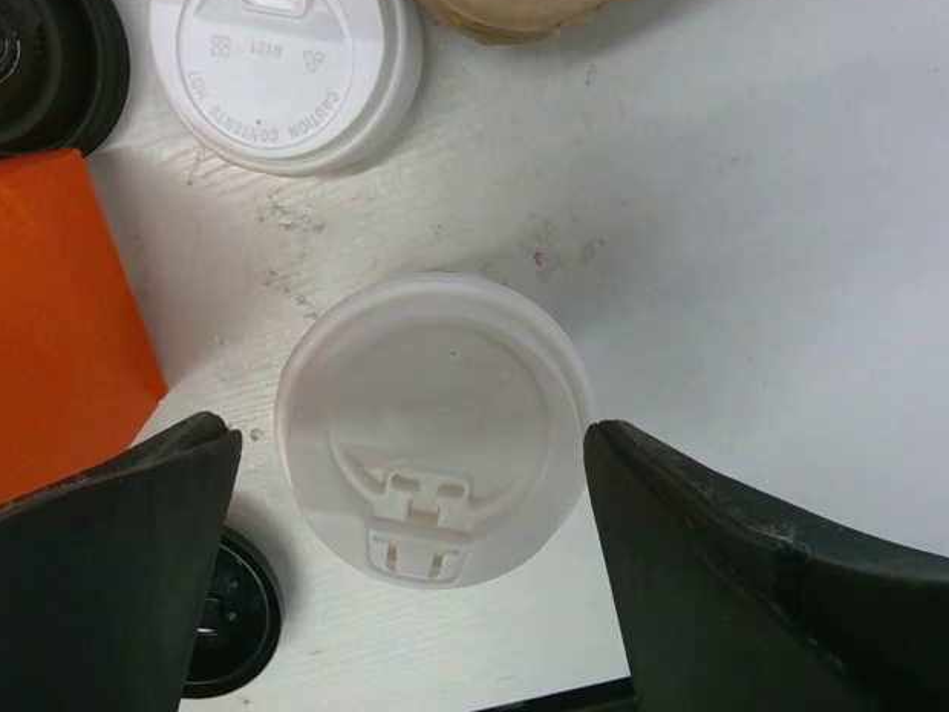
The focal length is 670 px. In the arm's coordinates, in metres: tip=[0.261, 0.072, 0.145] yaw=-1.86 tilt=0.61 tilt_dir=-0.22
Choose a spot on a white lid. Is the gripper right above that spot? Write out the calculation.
White lid: pixel (436, 394)
Where the gripper would land: (413, 388)
Error right in the image ≈ 0.007 m
Error up in the image ≈ -0.001 m
Image right, in the arm's axes = (cos(yaw), sin(yaw)) = (cos(-1.86), sin(-1.86)) = (-0.285, -0.958)
Image up, in the arm's axes = (-sin(yaw), cos(yaw)) = (0.958, -0.285)
Move = error right · image right + error up · image up = 0.007 · (-0.285, -0.958) + (-0.001) · (0.958, -0.285) = (-0.003, -0.006) m
New position = tip + move = (0.261, 0.072) + (-0.003, -0.006) = (0.258, 0.066) m
Length of the move = √((-0.003)² + (-0.006)²) = 0.007 m
Lined up (within 0.02 m)? 0.007 < 0.02, so yes
